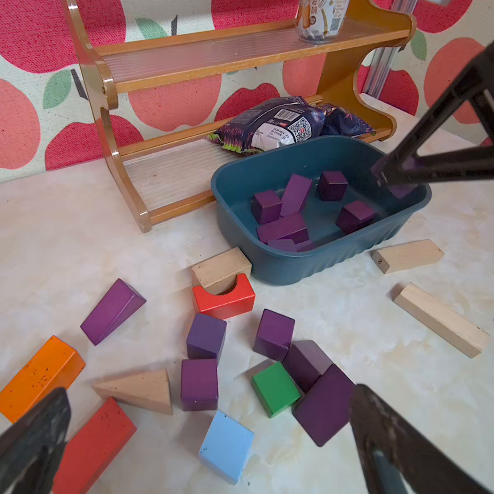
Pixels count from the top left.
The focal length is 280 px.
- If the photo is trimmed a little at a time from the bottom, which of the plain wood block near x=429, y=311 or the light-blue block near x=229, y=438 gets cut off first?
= the light-blue block
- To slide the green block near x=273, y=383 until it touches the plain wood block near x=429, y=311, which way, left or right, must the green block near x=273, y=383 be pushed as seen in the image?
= right
